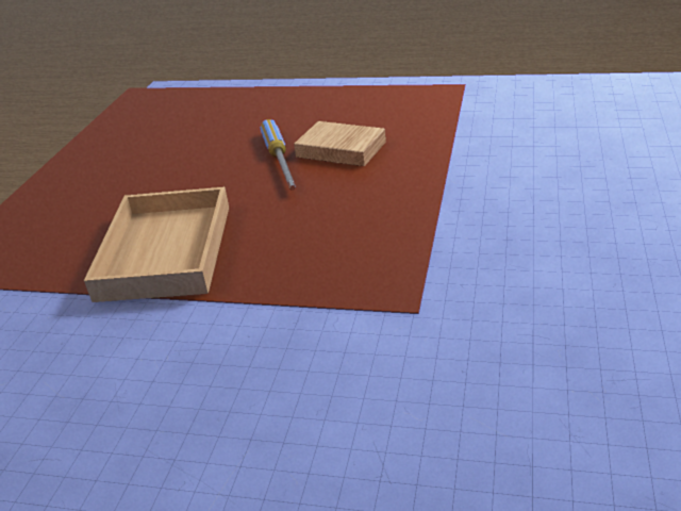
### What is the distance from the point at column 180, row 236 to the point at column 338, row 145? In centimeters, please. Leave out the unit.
19.3

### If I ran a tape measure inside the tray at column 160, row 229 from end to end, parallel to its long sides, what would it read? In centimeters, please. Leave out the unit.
12.7

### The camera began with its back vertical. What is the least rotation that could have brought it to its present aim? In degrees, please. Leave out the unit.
34

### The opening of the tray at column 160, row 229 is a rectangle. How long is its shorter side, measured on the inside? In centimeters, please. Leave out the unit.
8.8

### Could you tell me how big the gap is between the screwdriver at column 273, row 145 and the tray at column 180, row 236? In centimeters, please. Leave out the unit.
5.9

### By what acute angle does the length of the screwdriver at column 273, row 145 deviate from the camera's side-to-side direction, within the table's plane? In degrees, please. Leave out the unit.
76

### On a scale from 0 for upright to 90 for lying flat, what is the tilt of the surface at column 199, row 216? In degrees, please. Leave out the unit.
90

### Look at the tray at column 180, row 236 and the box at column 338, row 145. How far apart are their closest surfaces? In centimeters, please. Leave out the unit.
10.9

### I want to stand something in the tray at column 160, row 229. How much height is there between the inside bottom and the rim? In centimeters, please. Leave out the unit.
1.9

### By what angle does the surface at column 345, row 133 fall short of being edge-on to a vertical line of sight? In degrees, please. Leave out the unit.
90

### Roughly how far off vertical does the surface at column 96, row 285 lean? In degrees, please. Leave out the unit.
1

